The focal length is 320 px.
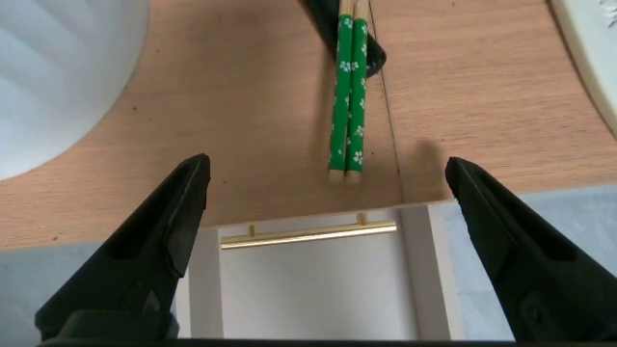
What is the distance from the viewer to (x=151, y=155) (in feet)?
0.520

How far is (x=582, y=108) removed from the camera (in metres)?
0.152

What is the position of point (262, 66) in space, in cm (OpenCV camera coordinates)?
(-2.3, -5.4, 16.2)

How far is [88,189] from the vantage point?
16.0cm

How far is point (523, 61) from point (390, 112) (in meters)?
0.071

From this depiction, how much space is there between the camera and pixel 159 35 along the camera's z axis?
166 mm

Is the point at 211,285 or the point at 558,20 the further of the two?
the point at 211,285

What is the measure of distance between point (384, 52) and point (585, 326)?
126 millimetres

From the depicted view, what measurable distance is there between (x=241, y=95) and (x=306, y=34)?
0.046 metres

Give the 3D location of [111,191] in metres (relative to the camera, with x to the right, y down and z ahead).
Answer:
(-0.099, 0.010, 0.159)

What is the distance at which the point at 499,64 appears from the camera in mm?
155

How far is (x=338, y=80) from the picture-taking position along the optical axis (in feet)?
0.474

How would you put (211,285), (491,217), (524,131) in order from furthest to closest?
1. (211,285)
2. (524,131)
3. (491,217)

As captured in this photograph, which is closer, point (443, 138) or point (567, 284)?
point (567, 284)

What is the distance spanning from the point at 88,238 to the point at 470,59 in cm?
21.2

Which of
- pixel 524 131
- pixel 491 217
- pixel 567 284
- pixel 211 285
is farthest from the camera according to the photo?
pixel 211 285

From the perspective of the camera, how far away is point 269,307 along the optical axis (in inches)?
20.70

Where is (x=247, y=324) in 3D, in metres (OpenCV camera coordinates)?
(-0.100, 0.254, 0.521)

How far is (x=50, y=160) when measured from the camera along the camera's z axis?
0.507 ft

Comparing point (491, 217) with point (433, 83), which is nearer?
point (491, 217)

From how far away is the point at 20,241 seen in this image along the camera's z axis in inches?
6.31

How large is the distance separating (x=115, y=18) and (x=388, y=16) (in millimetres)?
130

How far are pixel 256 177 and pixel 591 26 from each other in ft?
0.582
